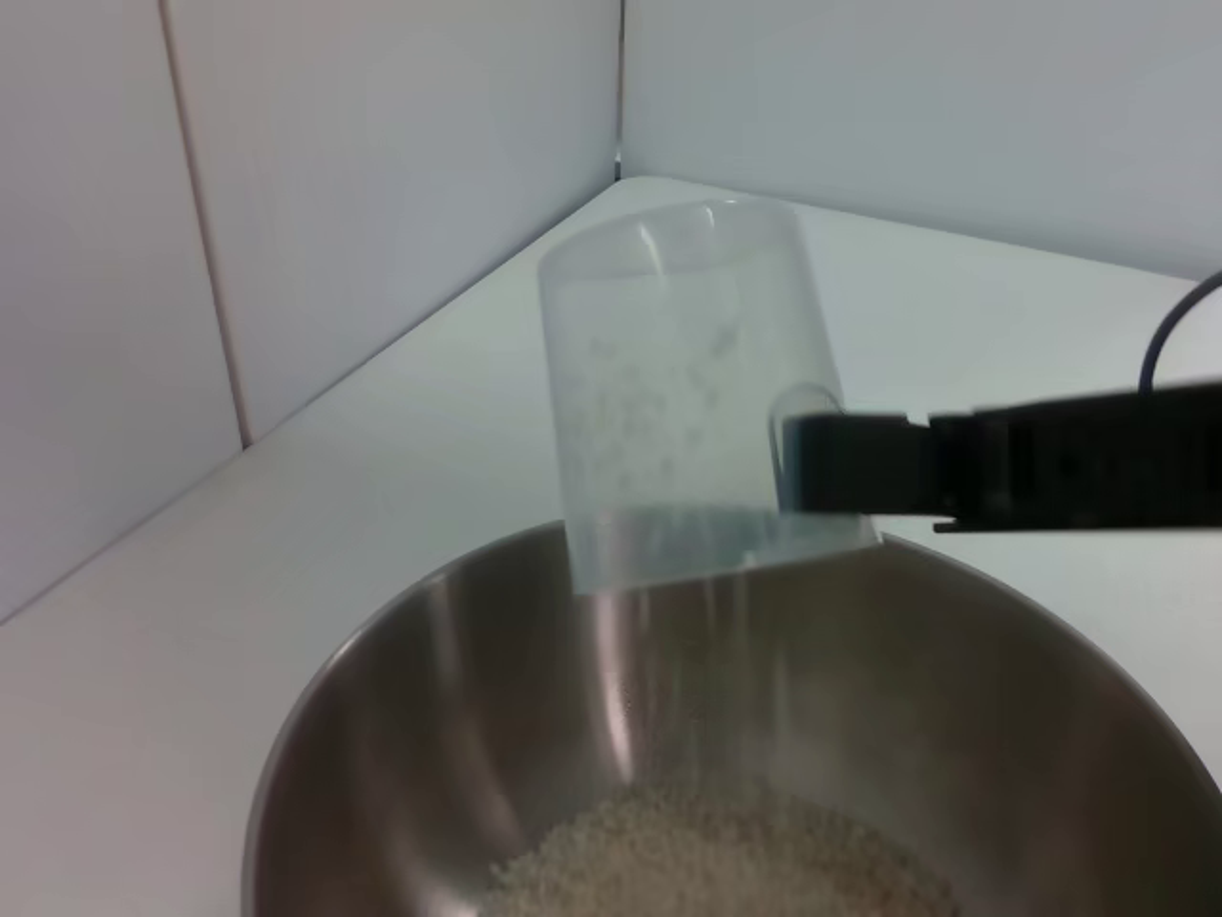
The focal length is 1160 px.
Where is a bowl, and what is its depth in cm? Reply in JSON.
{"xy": [892, 688], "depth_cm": 35.0}
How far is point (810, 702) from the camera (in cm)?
36.2
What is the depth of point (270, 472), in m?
0.521
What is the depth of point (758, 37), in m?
0.728
